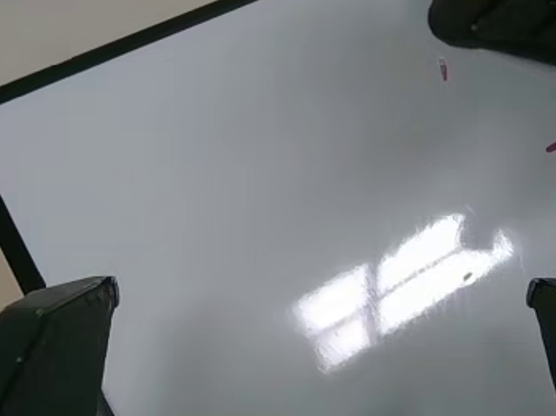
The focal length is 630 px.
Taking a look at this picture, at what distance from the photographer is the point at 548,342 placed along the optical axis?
102mm

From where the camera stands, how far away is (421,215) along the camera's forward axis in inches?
6.66

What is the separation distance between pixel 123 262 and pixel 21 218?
3.0 cm

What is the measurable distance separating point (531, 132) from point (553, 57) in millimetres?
25

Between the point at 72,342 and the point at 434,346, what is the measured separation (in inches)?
3.75

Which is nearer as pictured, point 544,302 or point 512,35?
point 544,302

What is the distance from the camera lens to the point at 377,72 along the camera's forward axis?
0.625ft

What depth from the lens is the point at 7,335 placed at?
0.072m

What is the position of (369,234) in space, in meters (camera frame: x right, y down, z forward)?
(0.024, 0.007, 0.165)

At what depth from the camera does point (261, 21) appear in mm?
199

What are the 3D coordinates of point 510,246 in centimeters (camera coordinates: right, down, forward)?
(6.2, 1.1, 16.7)

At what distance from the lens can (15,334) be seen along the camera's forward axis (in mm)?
72

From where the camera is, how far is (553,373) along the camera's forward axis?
0.327 feet

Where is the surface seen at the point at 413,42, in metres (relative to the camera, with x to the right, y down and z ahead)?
(0.042, -0.051, 0.196)

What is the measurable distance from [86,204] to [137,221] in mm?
14

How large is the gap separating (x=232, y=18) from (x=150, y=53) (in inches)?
1.17

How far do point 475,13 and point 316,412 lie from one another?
0.116 meters

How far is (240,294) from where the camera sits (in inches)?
6.06

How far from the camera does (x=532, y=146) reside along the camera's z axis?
0.183 m
